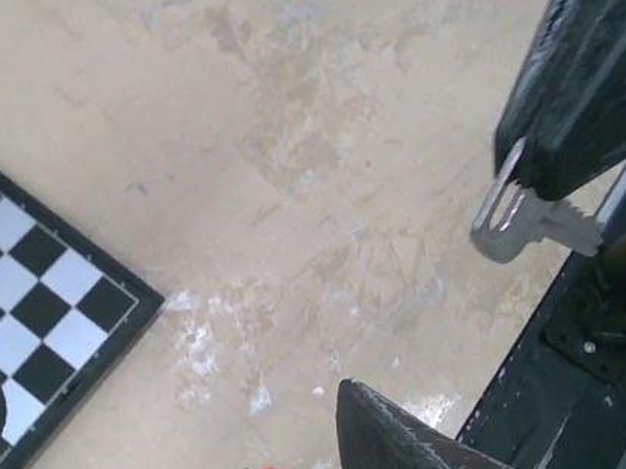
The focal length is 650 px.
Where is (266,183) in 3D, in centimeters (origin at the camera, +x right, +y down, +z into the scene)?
(-4.4, -4.5, 58.7)

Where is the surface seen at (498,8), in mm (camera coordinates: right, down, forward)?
(190, -236, 742)

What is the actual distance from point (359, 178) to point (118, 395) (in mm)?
291

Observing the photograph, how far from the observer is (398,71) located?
675 mm

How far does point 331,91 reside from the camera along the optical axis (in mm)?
647

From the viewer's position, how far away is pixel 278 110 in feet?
2.044

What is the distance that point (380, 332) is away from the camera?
21.81 inches

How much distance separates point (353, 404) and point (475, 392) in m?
0.447

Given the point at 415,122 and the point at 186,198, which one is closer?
the point at 186,198

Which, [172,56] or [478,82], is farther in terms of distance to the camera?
[478,82]

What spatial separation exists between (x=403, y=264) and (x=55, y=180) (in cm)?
31.3

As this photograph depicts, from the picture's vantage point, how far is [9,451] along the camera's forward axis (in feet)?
1.389

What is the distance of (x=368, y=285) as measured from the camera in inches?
22.43

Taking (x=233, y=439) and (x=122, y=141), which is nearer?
(x=233, y=439)

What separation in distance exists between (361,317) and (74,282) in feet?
0.781

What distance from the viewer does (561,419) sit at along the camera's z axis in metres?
0.552

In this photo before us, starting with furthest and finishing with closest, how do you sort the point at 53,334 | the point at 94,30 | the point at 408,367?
the point at 94,30
the point at 408,367
the point at 53,334

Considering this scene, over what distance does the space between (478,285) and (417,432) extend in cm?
50.2

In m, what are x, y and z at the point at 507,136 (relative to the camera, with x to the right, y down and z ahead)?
(0.034, -0.017, 0.127)

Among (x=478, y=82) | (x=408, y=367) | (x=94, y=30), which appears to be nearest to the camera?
(x=408, y=367)

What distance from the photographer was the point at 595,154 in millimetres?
126

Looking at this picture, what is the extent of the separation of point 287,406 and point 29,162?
30.4 centimetres

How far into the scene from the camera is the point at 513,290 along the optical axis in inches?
23.68
